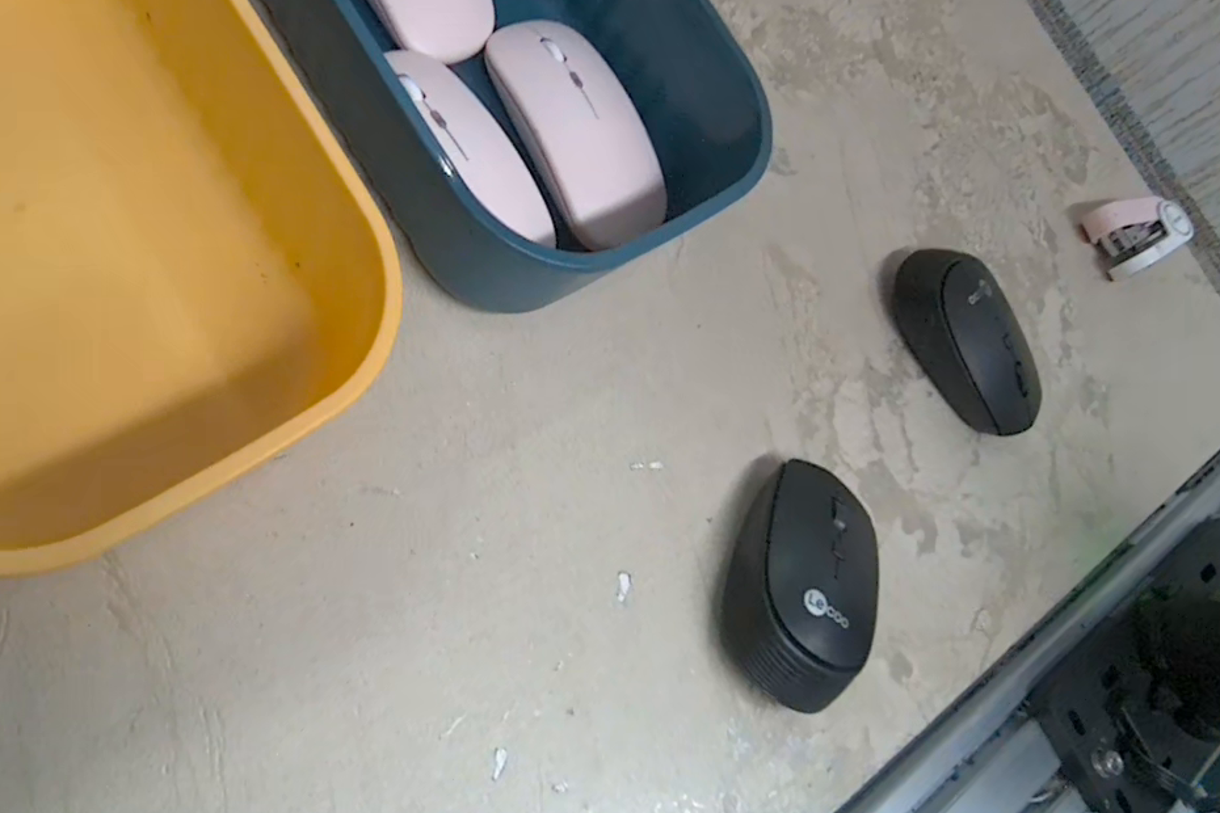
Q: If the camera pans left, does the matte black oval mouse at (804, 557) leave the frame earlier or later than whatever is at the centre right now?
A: earlier
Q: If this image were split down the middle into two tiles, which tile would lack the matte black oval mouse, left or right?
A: left
